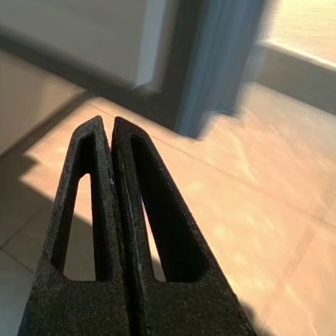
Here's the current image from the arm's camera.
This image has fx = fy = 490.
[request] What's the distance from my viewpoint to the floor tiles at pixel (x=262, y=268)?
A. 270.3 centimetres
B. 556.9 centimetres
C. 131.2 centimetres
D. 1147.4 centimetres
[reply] C
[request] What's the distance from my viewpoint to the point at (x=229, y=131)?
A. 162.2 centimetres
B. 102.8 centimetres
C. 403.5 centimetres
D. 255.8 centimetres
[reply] A
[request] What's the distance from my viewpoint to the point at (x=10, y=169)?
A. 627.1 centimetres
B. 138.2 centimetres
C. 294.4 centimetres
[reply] B
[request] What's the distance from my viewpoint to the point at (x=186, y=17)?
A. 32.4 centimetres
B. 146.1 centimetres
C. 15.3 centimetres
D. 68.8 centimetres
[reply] A
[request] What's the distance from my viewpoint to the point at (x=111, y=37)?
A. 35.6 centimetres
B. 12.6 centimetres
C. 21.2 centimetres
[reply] A
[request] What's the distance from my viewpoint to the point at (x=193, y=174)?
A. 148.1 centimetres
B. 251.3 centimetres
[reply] A
